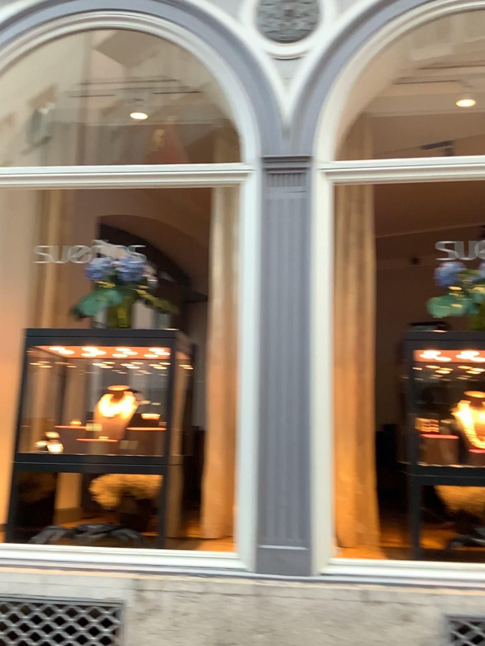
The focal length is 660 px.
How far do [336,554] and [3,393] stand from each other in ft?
8.27

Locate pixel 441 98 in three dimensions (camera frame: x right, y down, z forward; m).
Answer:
(1.30, -1.47, 4.26)

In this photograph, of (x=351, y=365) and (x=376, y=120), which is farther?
(x=376, y=120)

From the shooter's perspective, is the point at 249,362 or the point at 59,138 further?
the point at 59,138

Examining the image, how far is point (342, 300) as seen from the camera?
3340 mm

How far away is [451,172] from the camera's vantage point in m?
3.39

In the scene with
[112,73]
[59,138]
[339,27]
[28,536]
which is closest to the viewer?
[339,27]

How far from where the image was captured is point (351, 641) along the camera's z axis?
2.95m

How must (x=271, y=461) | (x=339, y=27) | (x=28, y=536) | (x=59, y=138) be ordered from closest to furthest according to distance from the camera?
(x=271, y=461), (x=339, y=27), (x=28, y=536), (x=59, y=138)

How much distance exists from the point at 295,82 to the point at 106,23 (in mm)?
1148

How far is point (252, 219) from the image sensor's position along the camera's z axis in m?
3.42

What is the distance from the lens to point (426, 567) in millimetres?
2985

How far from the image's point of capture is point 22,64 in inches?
152

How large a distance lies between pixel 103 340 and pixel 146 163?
1.49 m

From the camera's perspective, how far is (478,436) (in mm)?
3560

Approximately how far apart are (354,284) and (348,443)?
794 millimetres

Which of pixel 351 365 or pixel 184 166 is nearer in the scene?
pixel 351 365

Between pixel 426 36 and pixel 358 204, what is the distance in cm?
102

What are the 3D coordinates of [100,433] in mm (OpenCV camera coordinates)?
(-837, 652, 3900)

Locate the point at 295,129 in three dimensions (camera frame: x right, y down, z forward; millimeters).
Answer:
(288, -1042, 3523)

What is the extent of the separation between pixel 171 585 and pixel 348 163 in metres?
2.28

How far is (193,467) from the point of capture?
4.25m

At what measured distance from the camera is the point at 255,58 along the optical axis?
3.62 m
